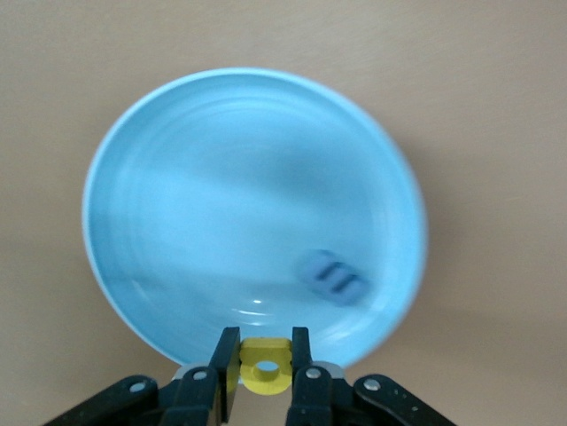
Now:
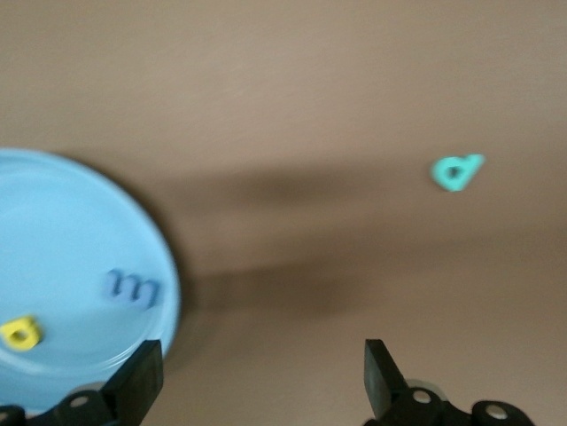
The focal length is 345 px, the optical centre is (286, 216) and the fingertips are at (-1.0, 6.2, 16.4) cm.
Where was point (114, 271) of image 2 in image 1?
[328, 253]
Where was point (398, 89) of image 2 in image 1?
out of view
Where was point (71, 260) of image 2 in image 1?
[285, 223]
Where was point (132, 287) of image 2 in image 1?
[340, 279]
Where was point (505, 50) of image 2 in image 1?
out of view
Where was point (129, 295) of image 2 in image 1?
[333, 285]
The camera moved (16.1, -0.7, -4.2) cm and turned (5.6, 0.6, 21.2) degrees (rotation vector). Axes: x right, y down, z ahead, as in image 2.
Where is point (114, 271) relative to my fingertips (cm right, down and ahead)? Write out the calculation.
In image 1: (328, 253)
Lens distortion: small
Corrected for the turn = (328, 253) rotated by (-5.6, -0.6, -21.2) degrees = (342, 269)
Parallax in x = 342 - 114 = 228 px
Pixels from centre = 342 - 286 = 56 px
Depth = (focal length · move right - pixels from centre · move ahead) / parallax = (345 · 16.1 - 56 · (-4.2)) / 228 = (5554.5 - (-235.2)) / 228 = 5789.7 / 228 = 25.4 cm
Right of the camera = (x - centre x) · depth / focal length = (114 - 286) · 25.4 / 345 = -12.7 cm
Down from the camera = (y - centre y) · depth / focal length = (271 - 216) · 25.4 / 345 = 4.0 cm
Offset = (right, down, depth) - fingertips = (-12.7, 4.0, 25.4) - (-1.0, 6.2, 16.4) = (-11.7, -2.2, 9.0) cm
Between the fingers? no
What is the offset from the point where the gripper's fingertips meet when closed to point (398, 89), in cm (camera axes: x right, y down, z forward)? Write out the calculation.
In image 1: out of view, so can't triangulate
Depth by eye ≈ 24.3 cm
Right of the camera ≈ 8.0 cm
Down from the camera ≈ -9.1 cm
Offset = (right, down, depth) - fingertips = (8.0, -9.1, 24.3) - (-1.0, 6.2, 16.4) = (9.0, -15.3, 7.9) cm
Between the fingers? no
